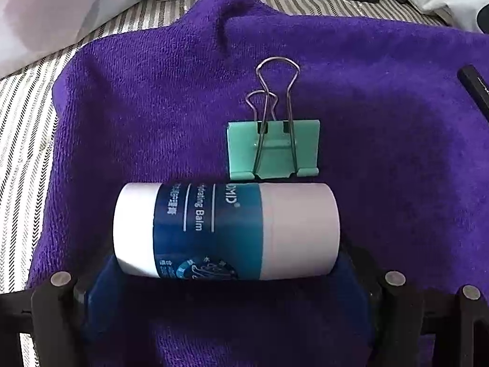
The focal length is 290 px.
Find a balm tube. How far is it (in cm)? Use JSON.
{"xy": [226, 231], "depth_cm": 8.7}
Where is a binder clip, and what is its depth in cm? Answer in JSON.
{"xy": [273, 148], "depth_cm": 12.7}
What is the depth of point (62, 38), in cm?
17.5
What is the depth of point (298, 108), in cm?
15.4
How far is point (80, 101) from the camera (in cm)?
12.2
